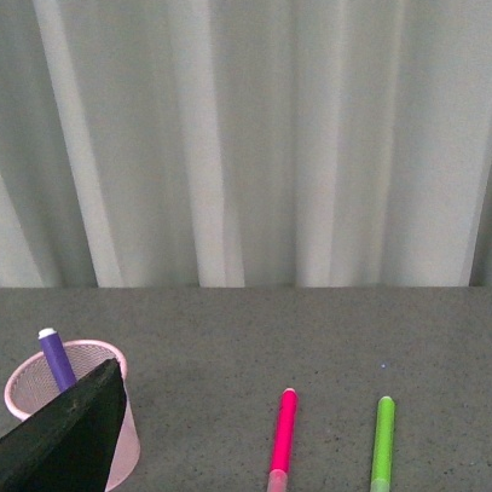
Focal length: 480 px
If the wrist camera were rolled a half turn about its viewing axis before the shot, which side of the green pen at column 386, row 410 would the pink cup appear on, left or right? Right.
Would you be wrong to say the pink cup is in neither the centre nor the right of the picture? No.
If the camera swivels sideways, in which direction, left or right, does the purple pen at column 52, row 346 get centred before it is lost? Left.
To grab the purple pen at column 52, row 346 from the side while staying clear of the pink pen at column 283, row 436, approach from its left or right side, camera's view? Left.
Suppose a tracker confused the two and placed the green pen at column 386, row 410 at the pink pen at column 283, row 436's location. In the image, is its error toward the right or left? Left.
